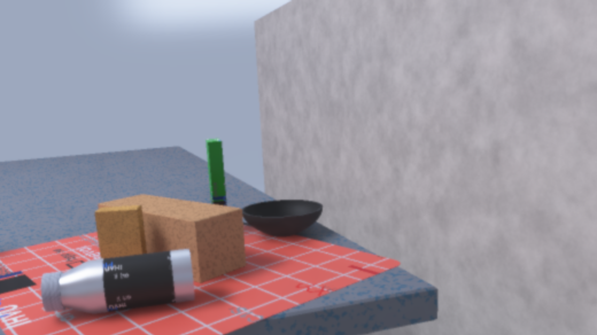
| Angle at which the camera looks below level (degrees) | 8 |
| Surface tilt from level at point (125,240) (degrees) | 90 |
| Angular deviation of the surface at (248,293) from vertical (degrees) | 90 |
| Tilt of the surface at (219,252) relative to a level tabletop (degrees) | 90 |
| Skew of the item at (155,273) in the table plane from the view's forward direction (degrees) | 74 |
